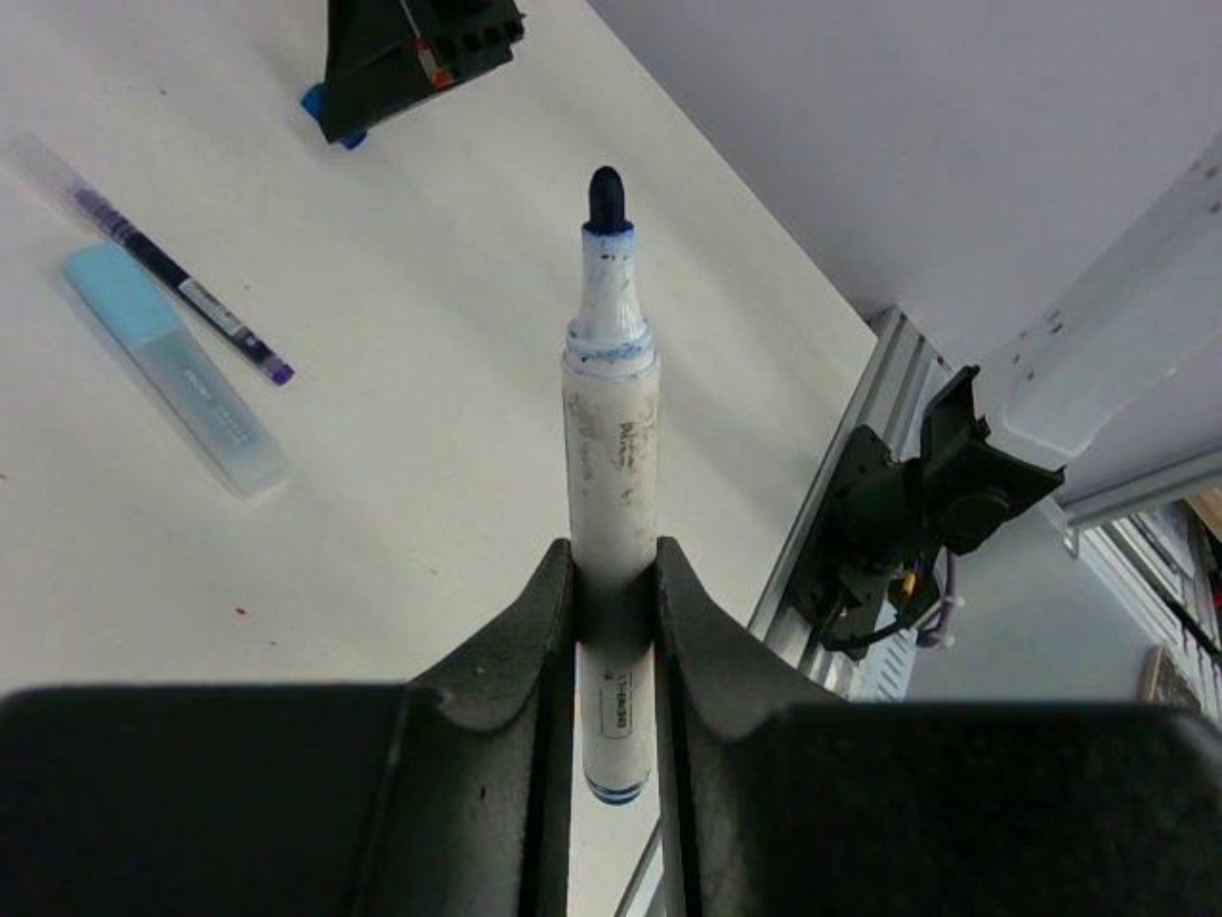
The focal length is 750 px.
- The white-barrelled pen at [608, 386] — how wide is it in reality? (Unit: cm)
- 1.4 centimeters.
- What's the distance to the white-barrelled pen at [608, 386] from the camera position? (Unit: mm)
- 106 millimeters.
